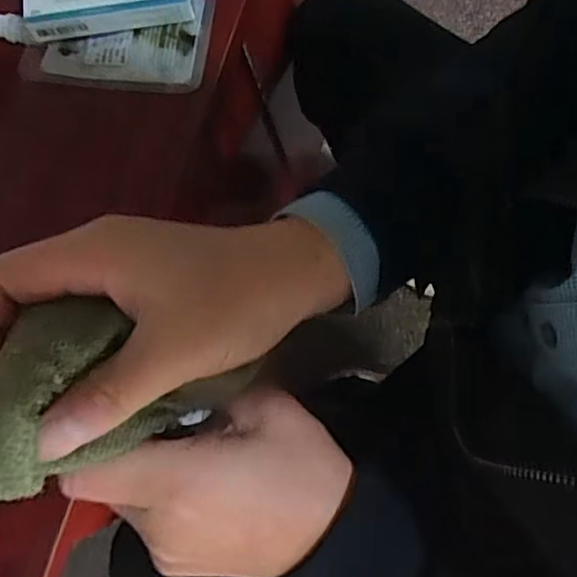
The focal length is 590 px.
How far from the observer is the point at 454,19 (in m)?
0.998

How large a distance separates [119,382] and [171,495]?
48 millimetres

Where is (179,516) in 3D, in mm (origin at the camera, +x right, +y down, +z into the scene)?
(-38, 84, 243)

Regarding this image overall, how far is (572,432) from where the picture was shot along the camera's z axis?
11.28 inches

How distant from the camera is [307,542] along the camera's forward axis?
10.06 inches

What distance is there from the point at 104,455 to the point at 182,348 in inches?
1.98

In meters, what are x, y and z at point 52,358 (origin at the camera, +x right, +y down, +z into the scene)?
(-0.080, 0.022, 0.224)

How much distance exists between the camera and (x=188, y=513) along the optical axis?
24.2 cm

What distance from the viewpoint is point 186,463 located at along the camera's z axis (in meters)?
0.247

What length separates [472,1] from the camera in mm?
995

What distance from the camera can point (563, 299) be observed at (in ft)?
0.833

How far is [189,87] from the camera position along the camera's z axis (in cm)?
39.8

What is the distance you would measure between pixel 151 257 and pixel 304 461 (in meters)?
0.104

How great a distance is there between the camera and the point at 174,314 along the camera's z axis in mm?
235

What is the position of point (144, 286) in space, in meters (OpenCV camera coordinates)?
(-0.052, -0.003, 0.234)

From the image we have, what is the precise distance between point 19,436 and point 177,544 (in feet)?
0.246
